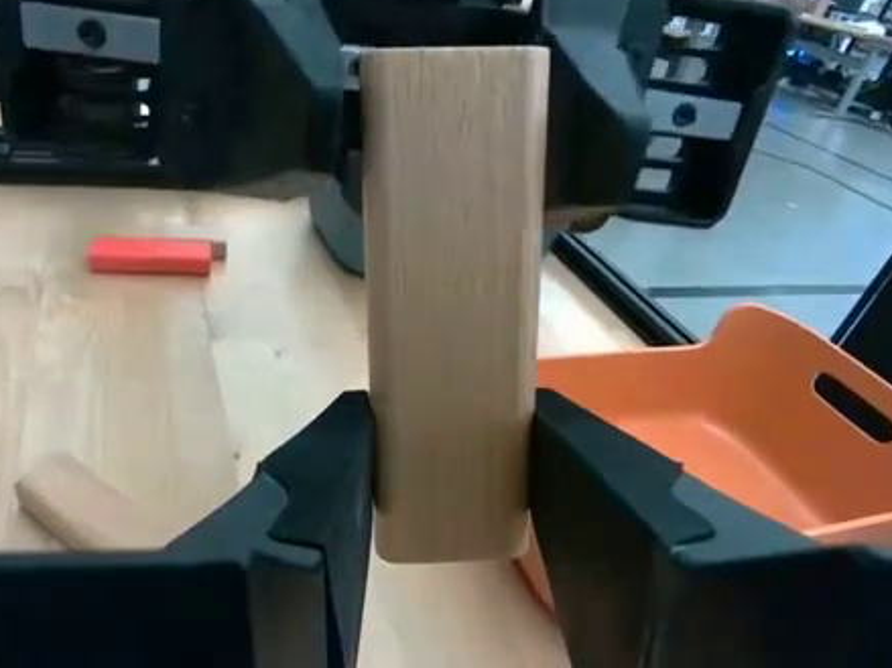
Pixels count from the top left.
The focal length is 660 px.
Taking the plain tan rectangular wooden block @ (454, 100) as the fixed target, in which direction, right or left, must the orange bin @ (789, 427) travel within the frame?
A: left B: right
A

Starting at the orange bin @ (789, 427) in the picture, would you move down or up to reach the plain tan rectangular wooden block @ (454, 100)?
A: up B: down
A

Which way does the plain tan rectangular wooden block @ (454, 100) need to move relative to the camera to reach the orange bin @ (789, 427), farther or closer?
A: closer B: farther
B

